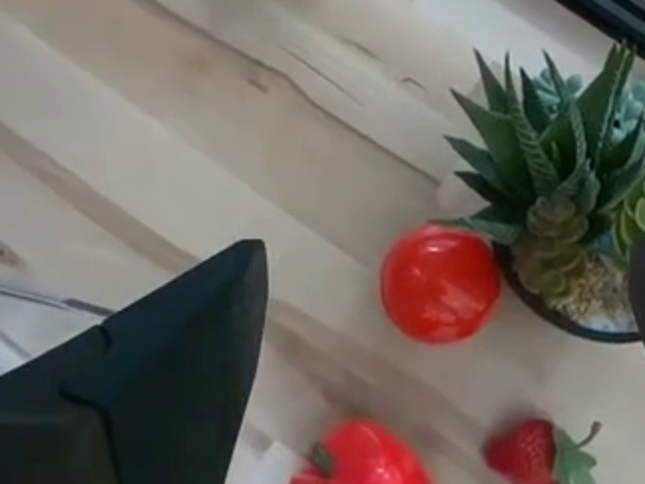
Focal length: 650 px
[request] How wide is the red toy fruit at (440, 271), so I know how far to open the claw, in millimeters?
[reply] Roughly 53 mm
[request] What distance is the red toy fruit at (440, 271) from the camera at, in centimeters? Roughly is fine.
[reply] Roughly 28 cm
